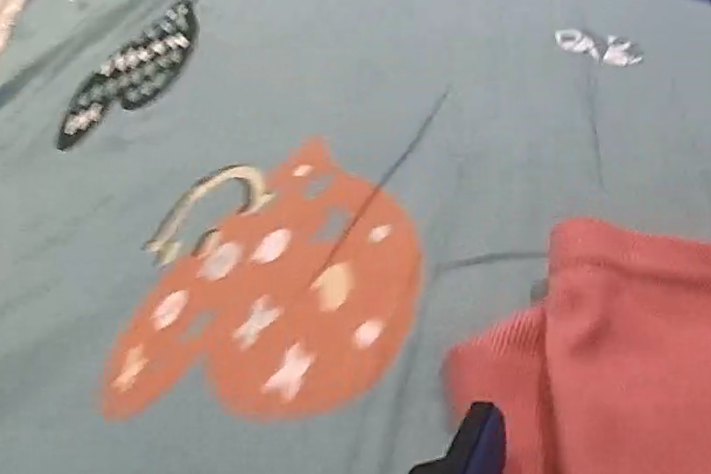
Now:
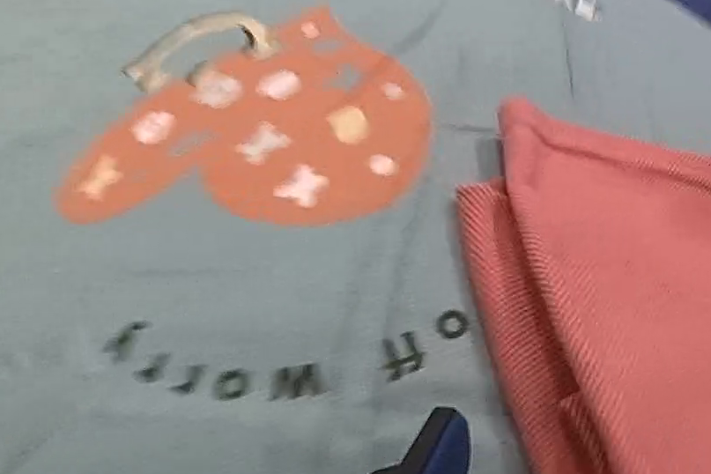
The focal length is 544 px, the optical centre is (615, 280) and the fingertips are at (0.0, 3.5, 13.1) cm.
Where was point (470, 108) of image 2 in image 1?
[470, 230]
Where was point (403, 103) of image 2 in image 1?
[390, 246]
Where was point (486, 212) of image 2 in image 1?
[483, 372]
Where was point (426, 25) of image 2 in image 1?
[422, 132]
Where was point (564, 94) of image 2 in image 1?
[589, 177]
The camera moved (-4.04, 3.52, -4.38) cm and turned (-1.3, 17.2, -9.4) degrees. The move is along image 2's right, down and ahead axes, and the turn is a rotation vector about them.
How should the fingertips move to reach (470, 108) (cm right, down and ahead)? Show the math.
Match in image 1: (470, 230)
Lens distortion: small
Without the rotation = (470, 230) rotated by (1.3, -17.2, 9.4) degrees = (287, 169)
Disparity in x = 287 - 470 = -183 px
Pixels from centre = 287 - 615 = -328 px
Depth = (focal length * move right - pixels from centre * move ahead) / disparity = (544 * (-4.04) - (-328) * (-4.38)) / (-183) = (-2197.76 - 1436.64) / (-183) = -3634.4 / (-183) = 19.9 cm
Right of the camera: about -5.6 cm
Down from the camera: about -6.7 cm
From the fingertips = (right, down, depth) - fingertips = (-5.6, -6.7, 19.9) - (0.0, 3.5, 13.1) = (-5.6, -10.2, 6.8) cm
Would closing now pinch that exact spot? no
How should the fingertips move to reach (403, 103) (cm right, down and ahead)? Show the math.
Match in image 1: (390, 246)
Lens distortion: large, but it mostly cancels out here
Without the rotation = (390, 246) rotated by (1.3, -17.2, 9.4) degrees = (176, 167)
Disparity in x = 176 - 403 = -227 px
Pixels from centre = 176 - 615 = -439 px
Depth = (focal length * move right - pixels from centre * move ahead) / disparity = (544 * (-4.04) - (-439) * (-4.38)) / (-227) = (-2197.76 - 1922.82) / (-227) = -4120.58 / (-227) = 18.2 cm
Right of the camera: about -7.8 cm
Down from the camera: about -6.5 cm
From the fingertips = (right, down, depth) - fingertips = (-7.8, -6.5, 18.2) - (0.0, 3.5, 13.1) = (-7.8, -10.0, 5.1) cm
Would closing now pinch that exact spot? no
